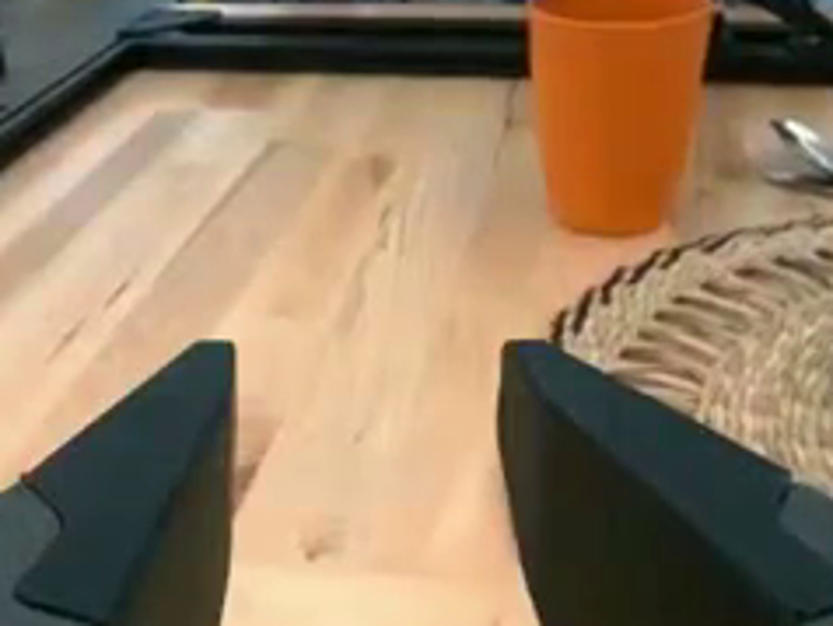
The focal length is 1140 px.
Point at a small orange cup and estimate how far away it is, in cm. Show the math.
Pixel: (621, 29)
Opposite edges: (537, 108), (698, 108)
Size in the image = 698 - 537 = 161 px
Physical size ≈ 6.6 cm
Distance from the camera = focal length · physical size / size in the image = 1140 · 6.6 / 161 = 46.7 cm
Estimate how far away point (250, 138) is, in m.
0.637
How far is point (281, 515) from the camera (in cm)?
34.8
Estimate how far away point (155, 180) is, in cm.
59.0
